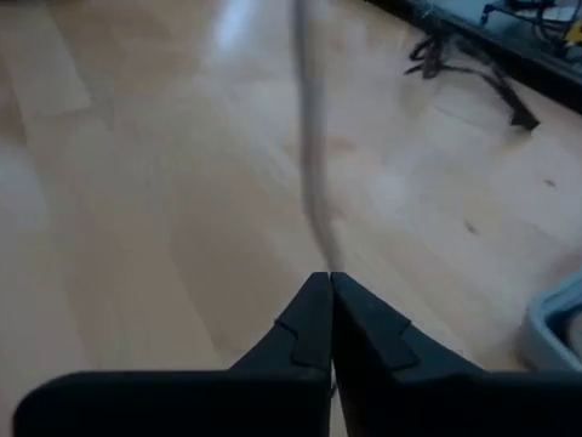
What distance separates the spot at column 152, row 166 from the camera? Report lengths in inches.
8.8
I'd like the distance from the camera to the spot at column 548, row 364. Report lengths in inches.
5.4
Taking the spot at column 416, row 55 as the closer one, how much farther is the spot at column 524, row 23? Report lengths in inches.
71.2
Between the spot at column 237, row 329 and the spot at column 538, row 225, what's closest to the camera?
spot at column 237, row 329
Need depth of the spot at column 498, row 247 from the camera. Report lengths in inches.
7.6
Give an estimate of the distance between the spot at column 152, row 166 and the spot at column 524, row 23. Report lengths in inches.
99.3
